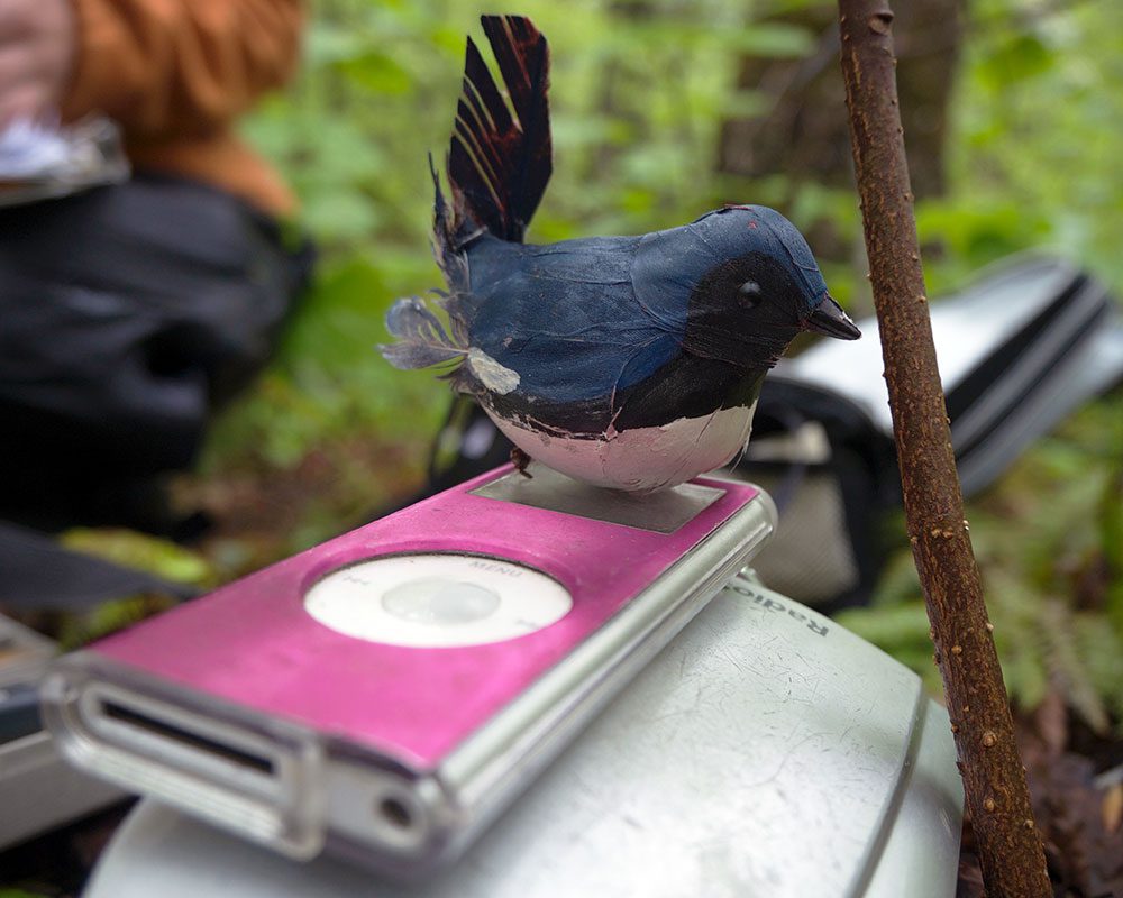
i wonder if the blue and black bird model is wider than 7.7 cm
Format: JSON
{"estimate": false}
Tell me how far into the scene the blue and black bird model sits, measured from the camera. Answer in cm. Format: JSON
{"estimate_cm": 27.0}
